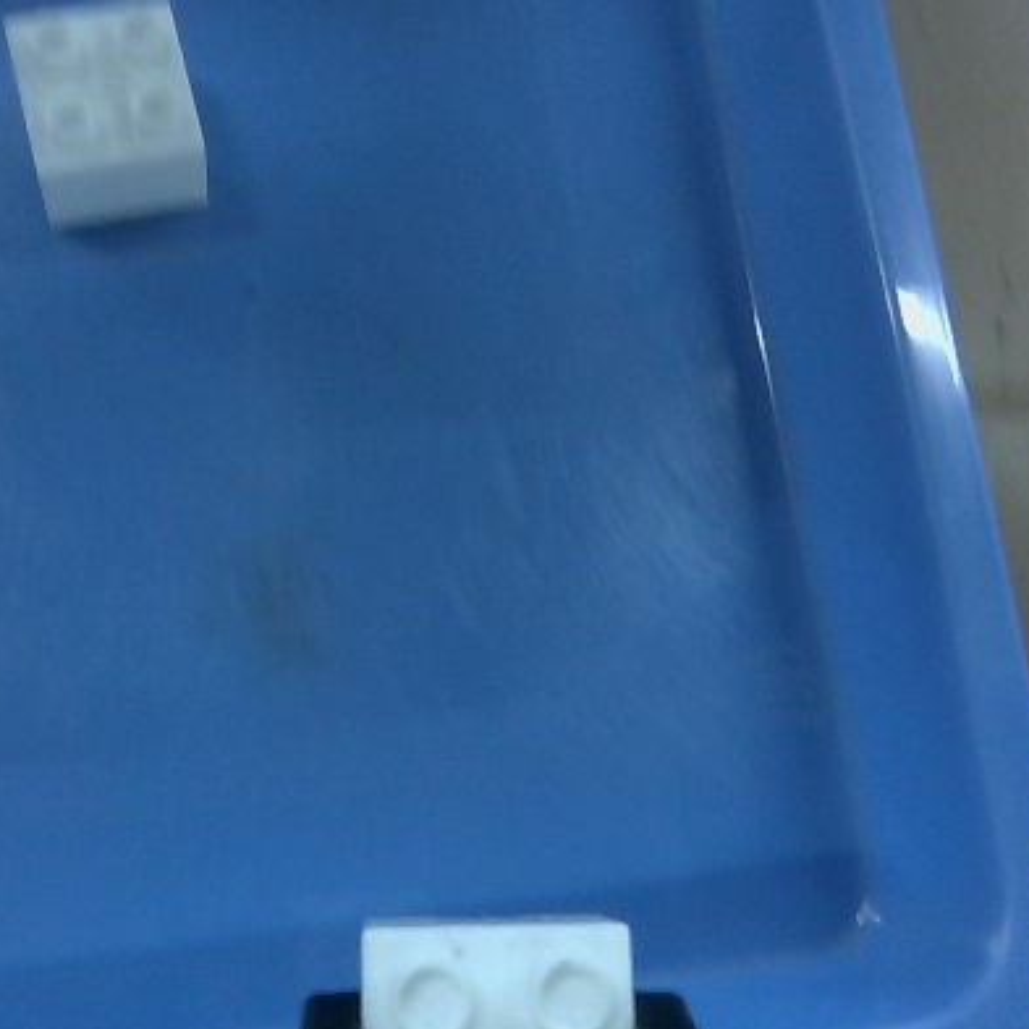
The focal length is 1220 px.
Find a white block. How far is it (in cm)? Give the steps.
Position in the image: (98, 66)
Endpoints: (28, 126), (189, 92)
Size in the image = √((189 - 28)² + (126 - 92)²) = 165 px
Physical size ≈ 3.1 cm
Depth = focal length · physical size / size in the image = 1220 · 3.1 / 165 = 22.9 cm
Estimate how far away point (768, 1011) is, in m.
0.218
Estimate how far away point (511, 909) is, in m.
0.230
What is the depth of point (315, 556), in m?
0.239
